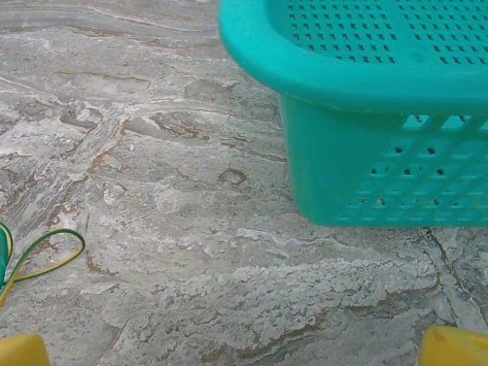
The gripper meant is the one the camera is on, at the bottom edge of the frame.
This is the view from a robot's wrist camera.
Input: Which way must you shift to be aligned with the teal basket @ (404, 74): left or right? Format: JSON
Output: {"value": "right"}
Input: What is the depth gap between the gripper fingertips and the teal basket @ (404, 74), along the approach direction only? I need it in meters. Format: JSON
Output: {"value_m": 0.014}
